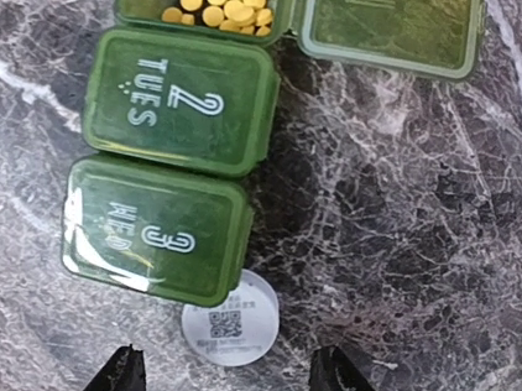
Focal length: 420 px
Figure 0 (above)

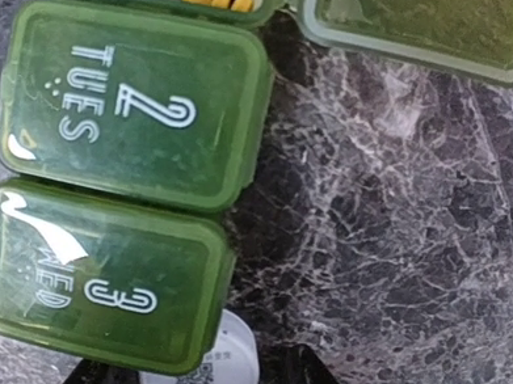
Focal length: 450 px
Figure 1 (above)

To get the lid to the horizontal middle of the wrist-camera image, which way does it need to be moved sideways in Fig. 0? right
